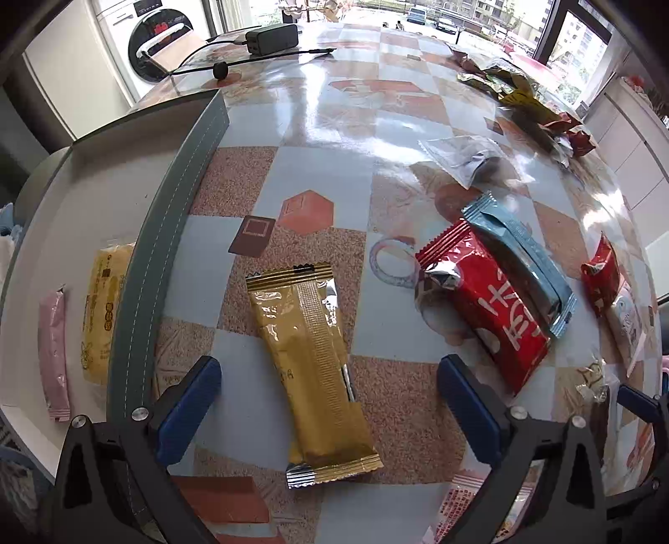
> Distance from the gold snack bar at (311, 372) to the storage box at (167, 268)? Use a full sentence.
The estimated distance from the gold snack bar at (311, 372) to the storage box at (167, 268) is 9.9 centimeters.
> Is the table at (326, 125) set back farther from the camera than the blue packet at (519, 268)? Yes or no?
Yes.
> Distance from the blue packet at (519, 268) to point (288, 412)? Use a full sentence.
The estimated distance from the blue packet at (519, 268) to point (288, 412) is 14.1 centimeters.
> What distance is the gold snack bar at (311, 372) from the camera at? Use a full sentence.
Looking through the camera, the gold snack bar at (311, 372) is about 9.9 centimeters away.
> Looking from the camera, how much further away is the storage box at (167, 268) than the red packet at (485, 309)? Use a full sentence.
Compared with the red packet at (485, 309), the storage box at (167, 268) is farther from the lens by 2.2 centimeters.
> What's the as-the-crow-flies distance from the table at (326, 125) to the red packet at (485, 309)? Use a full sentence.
In the real scene, the table at (326, 125) and the red packet at (485, 309) are separated by 16.7 centimeters, point to point.
